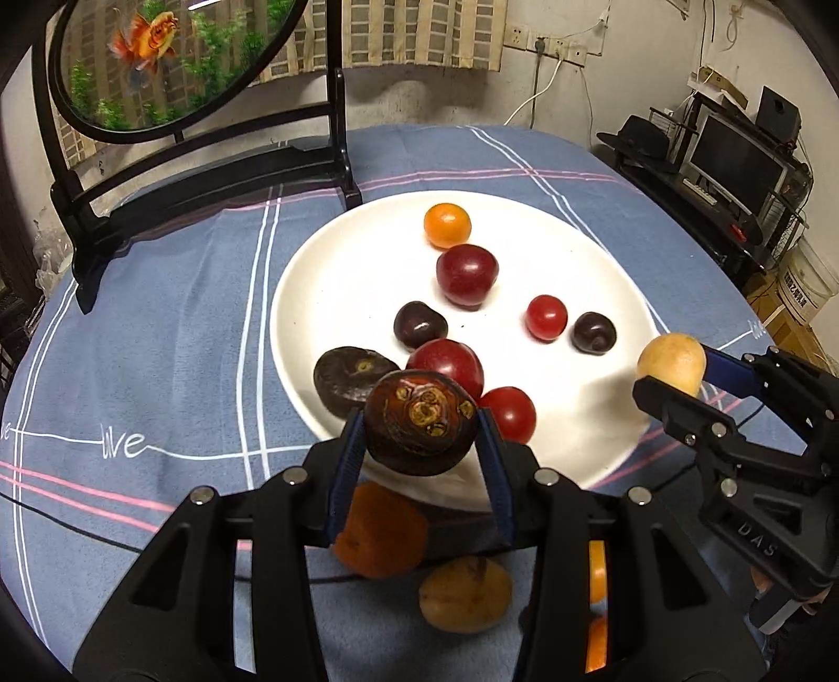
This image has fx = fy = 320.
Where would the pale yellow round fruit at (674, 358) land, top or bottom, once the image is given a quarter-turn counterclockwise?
top

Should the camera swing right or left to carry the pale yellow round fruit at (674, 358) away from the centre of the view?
left

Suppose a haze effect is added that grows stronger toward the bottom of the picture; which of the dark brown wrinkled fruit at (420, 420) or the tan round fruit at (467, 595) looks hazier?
the tan round fruit

